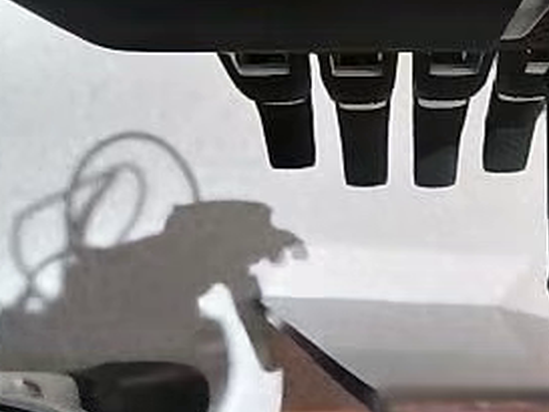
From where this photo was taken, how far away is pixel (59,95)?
In this image, the depth of pixel (59,95) is roughly 23.7 in.
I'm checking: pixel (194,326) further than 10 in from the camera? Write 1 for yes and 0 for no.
1
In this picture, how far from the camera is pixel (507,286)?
The depth at pixel (507,286) is 26.1 in.
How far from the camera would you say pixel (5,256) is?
In camera coordinates, pixel (5,256) has a depth of 22.6 in.
